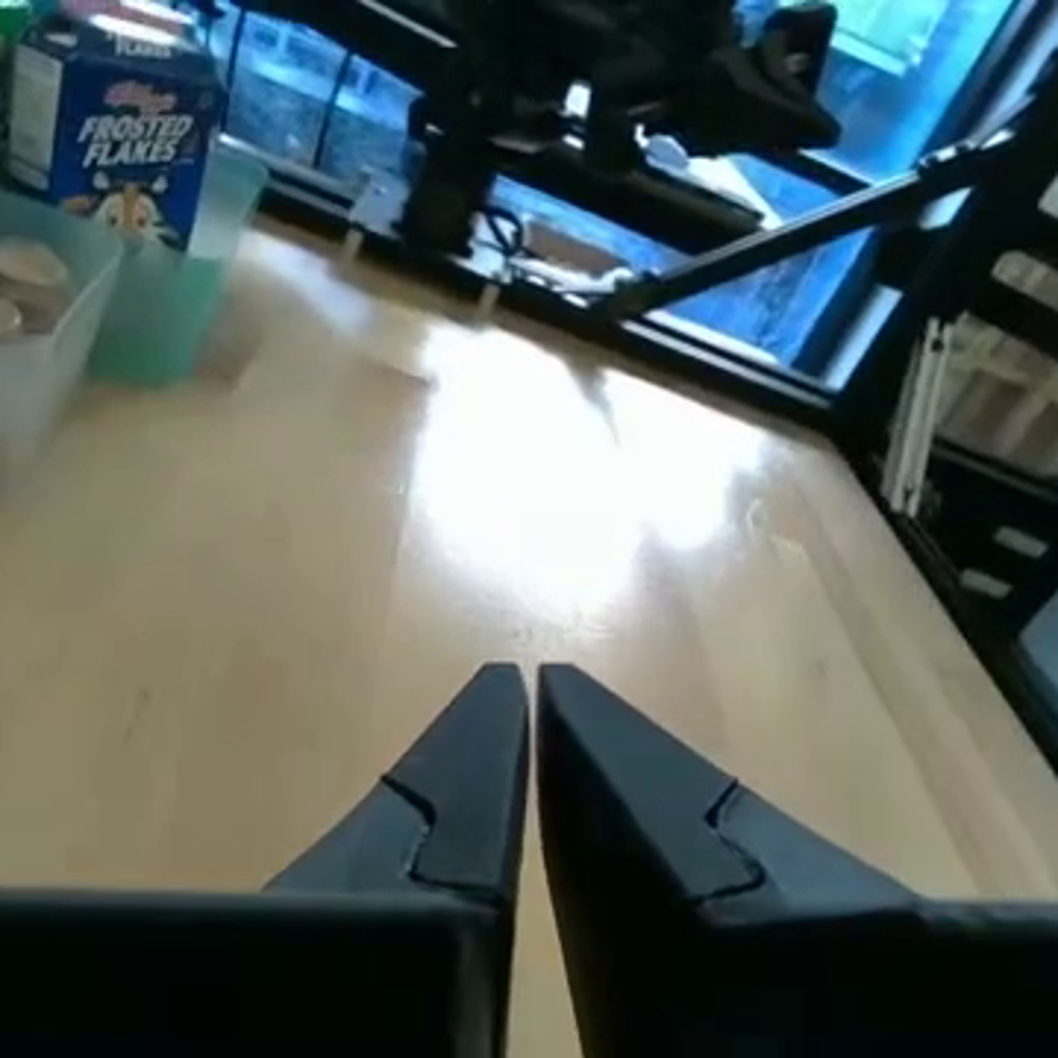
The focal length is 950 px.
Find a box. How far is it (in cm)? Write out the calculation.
Pixel: (116, 107)
Endpoints: (13, 94), (213, 143)
Span in the image = √((213 - 13)² + (143 - 94)²) = 206 px
Actual span ≈ 8.4 cm
Distance = focal length × actual span / span in the image = 950 × 8.4 / 206 = 38.7 cm
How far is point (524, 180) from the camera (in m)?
0.681
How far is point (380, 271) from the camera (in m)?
0.680
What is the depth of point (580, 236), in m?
0.787
